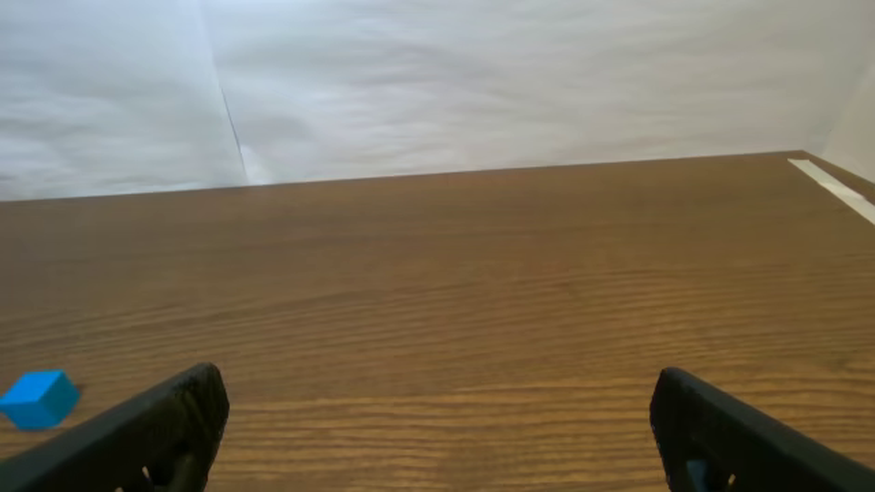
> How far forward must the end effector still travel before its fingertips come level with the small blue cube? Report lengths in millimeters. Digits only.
130
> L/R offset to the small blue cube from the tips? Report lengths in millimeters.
left 262
